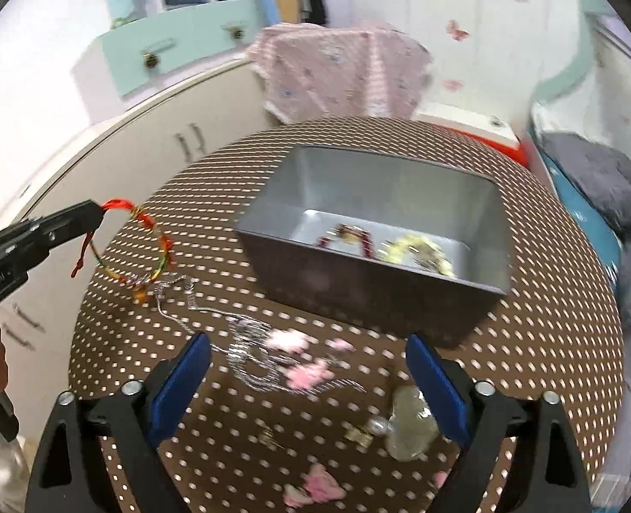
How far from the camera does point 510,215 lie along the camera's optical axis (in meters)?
0.212

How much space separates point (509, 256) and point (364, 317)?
0.089m

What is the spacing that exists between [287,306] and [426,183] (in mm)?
128

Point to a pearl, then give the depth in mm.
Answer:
[378,424], 122 mm

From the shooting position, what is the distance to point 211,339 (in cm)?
16.5

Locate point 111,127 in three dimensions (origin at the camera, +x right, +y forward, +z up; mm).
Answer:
(-522, 469, 338)

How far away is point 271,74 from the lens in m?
0.865

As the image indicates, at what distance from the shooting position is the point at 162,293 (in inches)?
7.60

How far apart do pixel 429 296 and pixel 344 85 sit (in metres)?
0.953

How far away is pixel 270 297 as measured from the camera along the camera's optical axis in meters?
0.176

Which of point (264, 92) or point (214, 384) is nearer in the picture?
point (214, 384)

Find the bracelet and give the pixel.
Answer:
(136,244)

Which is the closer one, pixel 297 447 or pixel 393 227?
pixel 297 447

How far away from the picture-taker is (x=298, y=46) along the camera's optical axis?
30.00 inches

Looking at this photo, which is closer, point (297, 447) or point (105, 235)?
point (297, 447)

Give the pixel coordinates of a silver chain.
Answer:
(188,295)

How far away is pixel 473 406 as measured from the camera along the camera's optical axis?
2.43 inches

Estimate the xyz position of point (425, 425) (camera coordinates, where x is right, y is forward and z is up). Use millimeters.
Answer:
(63, 117, -94)

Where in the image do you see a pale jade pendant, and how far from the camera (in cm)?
(411, 429), 11.7 cm

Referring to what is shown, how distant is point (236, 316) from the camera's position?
17.6 cm

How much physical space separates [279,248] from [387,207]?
108 millimetres

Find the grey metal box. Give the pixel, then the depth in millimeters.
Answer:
(376, 244), 201 millimeters
